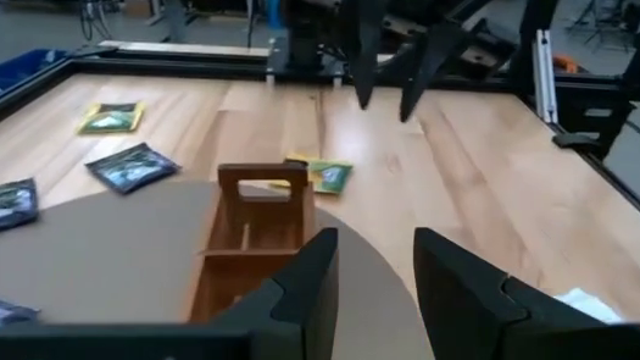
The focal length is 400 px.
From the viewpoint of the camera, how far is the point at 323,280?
0.248 ft

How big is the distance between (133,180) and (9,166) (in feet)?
0.45

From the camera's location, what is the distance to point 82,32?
3.28 meters

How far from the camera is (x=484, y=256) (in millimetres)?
329

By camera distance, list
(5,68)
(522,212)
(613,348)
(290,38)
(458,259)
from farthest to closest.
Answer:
(5,68) > (290,38) > (522,212) > (458,259) > (613,348)

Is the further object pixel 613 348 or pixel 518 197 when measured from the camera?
pixel 518 197

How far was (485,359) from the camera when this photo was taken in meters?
0.06

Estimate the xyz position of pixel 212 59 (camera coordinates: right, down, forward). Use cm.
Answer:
(-18.1, -20.5, 67.8)

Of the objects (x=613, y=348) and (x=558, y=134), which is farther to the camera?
(x=558, y=134)

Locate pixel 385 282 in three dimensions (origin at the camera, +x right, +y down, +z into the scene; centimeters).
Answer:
(5.1, 7.9, 30.2)

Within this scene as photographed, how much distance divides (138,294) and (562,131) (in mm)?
559

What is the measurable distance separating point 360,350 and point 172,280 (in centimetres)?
14.6

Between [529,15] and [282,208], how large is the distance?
0.52m

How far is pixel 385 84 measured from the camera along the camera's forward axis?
25.63 inches

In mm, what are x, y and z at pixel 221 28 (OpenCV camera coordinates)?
(-870, -1338, 3532)

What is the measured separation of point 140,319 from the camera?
0.27 m

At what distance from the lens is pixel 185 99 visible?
0.57m

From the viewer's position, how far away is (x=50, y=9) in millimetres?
3692

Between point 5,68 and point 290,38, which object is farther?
point 5,68

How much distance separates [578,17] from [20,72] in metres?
5.33

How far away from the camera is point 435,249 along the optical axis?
0.287 ft

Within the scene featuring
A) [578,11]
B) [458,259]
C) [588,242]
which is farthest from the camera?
[578,11]

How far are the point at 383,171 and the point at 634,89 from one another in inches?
21.45
